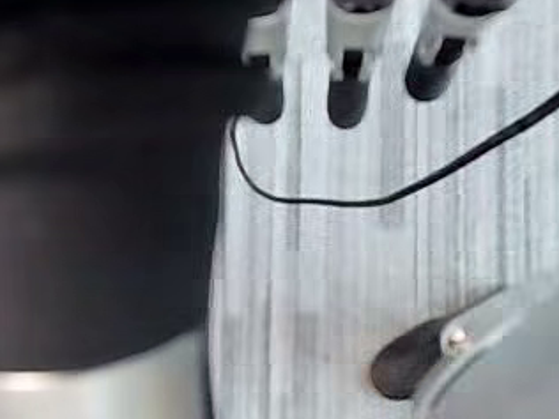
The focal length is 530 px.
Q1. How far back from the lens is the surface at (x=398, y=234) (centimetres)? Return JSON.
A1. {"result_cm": 61.2}

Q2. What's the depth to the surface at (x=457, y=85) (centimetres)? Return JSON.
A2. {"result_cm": 62.6}

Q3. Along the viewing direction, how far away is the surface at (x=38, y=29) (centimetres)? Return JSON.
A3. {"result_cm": 4.7}

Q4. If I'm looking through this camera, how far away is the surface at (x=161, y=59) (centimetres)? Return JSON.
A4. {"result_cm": 5.1}

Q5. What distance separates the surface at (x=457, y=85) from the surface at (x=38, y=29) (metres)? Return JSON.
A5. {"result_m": 0.634}

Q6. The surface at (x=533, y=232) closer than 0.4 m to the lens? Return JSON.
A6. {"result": false}

